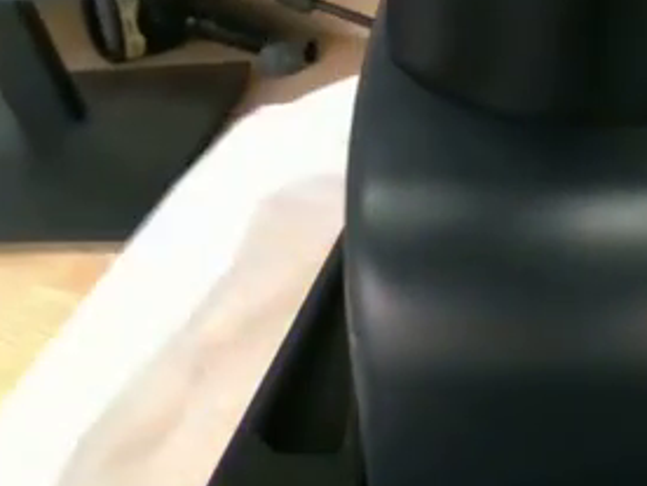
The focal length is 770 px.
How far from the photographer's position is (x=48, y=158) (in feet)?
1.553

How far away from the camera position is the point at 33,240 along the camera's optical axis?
413 millimetres

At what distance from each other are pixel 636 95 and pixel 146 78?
1.656ft

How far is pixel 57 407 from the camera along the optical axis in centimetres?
12.3

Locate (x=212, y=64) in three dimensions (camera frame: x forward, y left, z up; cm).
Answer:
(53.4, 7.0, 11.8)

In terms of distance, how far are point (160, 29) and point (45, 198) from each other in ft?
0.578

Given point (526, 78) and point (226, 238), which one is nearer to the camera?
point (526, 78)

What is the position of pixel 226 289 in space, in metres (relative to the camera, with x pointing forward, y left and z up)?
(0.131, 0.015, -0.008)

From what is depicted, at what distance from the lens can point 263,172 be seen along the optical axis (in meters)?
0.137

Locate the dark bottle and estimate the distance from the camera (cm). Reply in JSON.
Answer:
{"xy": [601, 301], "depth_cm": 5.2}

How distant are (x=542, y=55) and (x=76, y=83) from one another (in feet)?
1.721

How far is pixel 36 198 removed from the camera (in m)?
0.442

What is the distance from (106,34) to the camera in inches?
22.46

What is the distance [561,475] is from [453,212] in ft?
0.078

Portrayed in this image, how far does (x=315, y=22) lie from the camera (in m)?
0.555

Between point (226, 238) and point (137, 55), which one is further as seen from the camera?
point (137, 55)

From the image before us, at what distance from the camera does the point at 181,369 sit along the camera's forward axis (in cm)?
13.4
